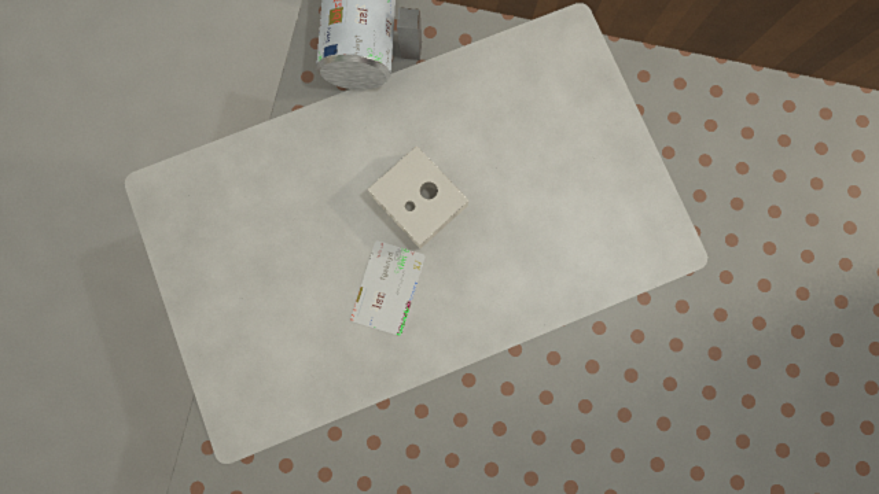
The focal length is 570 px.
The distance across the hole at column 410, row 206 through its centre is 0.01 metres.
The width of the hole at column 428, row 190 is 0.02 metres.
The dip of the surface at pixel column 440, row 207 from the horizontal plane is 0 degrees.
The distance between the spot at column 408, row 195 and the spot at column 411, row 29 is 0.16 metres.
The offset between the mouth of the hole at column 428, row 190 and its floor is 0.02 metres.
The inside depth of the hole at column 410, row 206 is 0.01 metres.
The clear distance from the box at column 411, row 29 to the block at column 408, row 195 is 0.10 metres.
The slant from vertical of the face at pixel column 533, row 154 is 90 degrees.
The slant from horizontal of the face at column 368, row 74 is 90 degrees.
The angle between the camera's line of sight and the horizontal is 82 degrees.
